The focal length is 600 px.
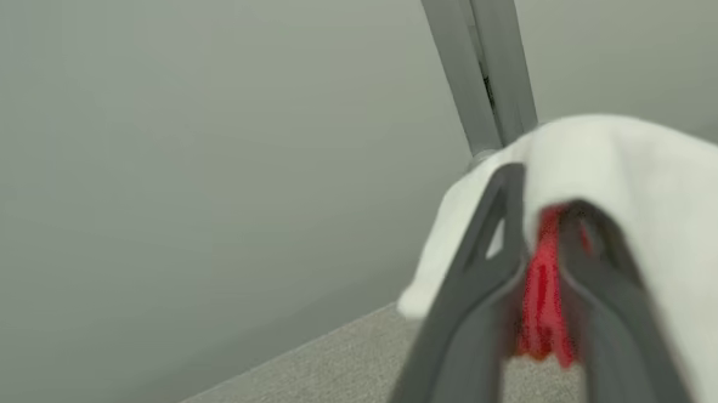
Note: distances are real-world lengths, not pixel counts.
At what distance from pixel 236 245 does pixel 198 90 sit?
0.155m

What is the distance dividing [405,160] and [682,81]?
0.305 metres

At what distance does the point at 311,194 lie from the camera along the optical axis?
56.0 centimetres

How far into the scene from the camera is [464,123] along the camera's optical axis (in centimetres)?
54.2

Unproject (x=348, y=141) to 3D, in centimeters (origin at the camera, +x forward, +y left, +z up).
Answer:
(53.3, 0.8, 5.3)

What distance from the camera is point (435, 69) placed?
50.4 centimetres

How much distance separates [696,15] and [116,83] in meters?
0.508

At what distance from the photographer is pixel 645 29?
0.514m

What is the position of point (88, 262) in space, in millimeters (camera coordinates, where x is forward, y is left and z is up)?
(564, 217, -49)

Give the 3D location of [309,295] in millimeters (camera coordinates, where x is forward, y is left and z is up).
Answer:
(632, 45, -92)

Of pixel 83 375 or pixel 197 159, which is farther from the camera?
pixel 83 375

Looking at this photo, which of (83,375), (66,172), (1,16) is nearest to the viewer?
(1,16)

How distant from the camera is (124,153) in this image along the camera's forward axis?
20.10 inches

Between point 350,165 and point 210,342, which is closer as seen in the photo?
point 350,165

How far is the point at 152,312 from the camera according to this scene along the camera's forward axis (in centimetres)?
60.7

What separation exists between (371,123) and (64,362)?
35.5cm

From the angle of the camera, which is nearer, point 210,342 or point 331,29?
point 331,29

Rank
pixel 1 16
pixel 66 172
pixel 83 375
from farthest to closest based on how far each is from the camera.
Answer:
1. pixel 83 375
2. pixel 66 172
3. pixel 1 16

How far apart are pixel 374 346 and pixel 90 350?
0.401 m

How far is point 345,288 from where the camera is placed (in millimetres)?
634

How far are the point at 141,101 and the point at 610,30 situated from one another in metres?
0.398

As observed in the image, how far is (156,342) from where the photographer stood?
62.9 centimetres

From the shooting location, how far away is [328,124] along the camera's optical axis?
0.521 meters
